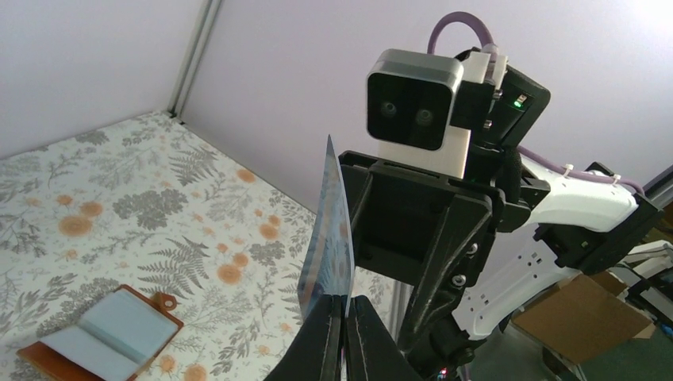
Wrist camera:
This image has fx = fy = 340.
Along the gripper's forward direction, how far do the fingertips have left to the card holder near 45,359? 0.160 m
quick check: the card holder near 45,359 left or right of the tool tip left
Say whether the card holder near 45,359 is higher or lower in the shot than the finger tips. lower
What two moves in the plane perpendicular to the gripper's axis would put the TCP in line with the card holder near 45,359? 0.295 m left, 0.225 m down
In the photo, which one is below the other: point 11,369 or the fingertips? point 11,369
